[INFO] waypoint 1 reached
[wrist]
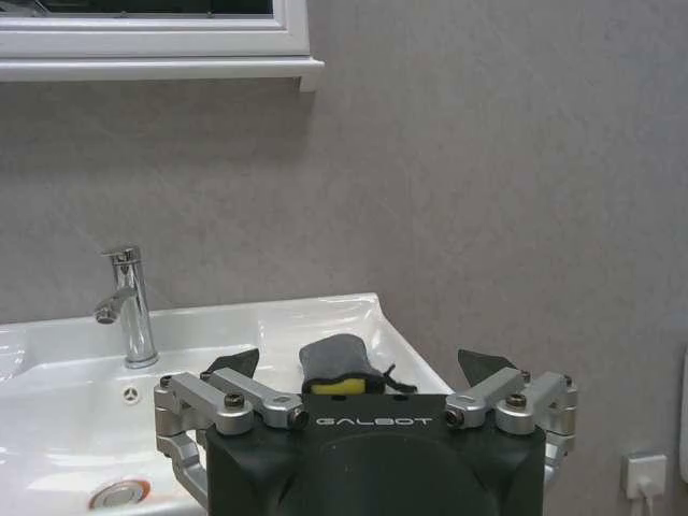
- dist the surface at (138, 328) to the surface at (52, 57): 40.2 centimetres
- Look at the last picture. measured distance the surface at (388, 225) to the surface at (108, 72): 50.3 centimetres
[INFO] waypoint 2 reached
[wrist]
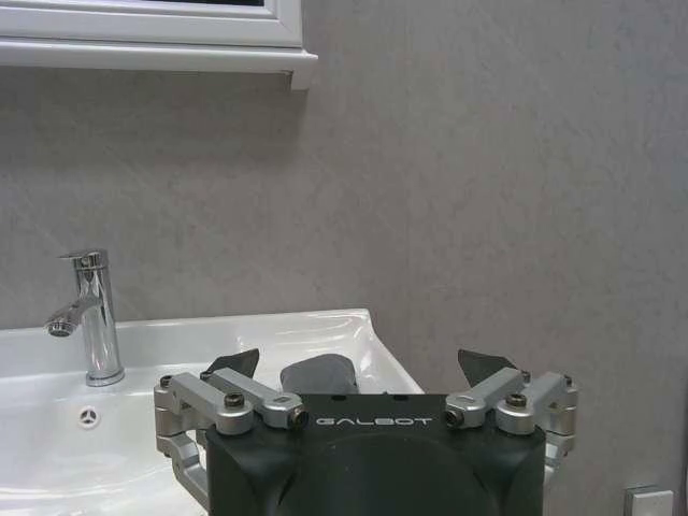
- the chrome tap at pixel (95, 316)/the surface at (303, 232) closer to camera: the chrome tap at pixel (95, 316)
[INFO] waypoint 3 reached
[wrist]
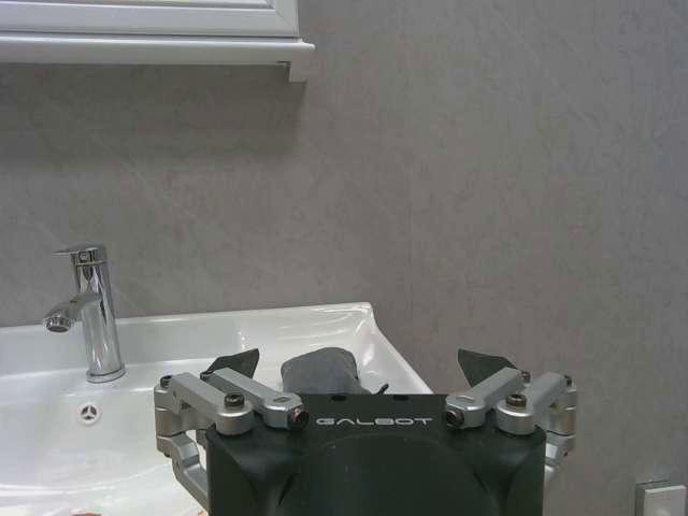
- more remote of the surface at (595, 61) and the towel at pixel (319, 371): the surface at (595, 61)
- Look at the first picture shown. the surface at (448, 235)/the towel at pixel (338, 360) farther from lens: the surface at (448, 235)
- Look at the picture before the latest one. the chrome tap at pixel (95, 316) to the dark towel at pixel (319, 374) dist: 33.3 centimetres
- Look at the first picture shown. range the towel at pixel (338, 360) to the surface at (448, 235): 38.7 centimetres
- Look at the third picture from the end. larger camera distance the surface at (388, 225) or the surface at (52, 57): the surface at (388, 225)
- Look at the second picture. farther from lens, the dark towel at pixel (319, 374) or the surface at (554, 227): the surface at (554, 227)
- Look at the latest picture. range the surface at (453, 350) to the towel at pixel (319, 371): 36.8 centimetres
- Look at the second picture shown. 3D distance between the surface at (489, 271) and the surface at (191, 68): 58.9 centimetres
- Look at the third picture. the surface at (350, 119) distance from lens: 68.7 centimetres
